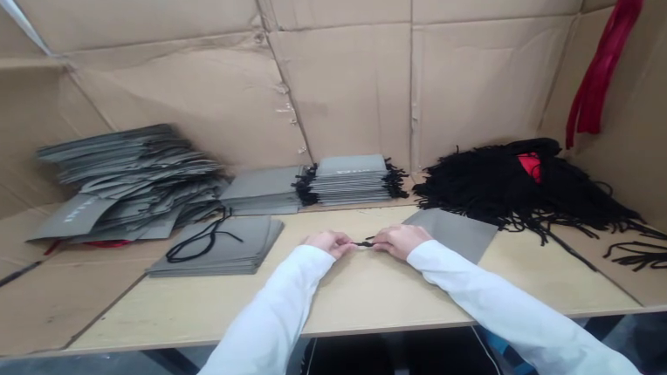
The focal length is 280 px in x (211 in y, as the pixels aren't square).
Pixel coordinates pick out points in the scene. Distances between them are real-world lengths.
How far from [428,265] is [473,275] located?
2.30 inches

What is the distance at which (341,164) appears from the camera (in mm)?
763

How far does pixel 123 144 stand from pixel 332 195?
41.1 cm

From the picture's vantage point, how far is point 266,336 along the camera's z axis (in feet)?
0.932

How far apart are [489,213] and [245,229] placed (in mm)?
485

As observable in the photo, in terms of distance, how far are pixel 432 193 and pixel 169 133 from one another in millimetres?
633

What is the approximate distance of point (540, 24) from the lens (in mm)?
574

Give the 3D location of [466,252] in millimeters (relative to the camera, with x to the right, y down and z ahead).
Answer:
(215, 138, 411)

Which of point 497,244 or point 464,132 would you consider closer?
point 497,244

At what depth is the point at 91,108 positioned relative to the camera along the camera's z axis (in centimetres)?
75.4

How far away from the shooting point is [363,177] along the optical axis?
25.36 inches

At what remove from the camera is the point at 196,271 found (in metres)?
0.459

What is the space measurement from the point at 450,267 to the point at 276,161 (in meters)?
0.585

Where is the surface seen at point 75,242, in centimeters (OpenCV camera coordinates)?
(-50.9, 15.0, 61.3)

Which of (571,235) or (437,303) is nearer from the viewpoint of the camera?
(437,303)

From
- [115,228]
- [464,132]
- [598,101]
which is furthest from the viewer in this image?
[464,132]

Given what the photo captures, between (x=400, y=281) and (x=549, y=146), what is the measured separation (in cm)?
47.9

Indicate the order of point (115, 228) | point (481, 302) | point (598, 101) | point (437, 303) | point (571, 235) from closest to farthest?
point (481, 302) < point (437, 303) < point (571, 235) < point (598, 101) < point (115, 228)

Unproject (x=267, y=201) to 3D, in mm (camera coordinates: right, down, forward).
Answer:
(-150, 44, 667)

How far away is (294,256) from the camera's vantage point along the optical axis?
382mm

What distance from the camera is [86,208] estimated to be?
1.896ft

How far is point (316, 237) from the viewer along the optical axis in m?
0.404

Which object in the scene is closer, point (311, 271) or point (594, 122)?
point (311, 271)
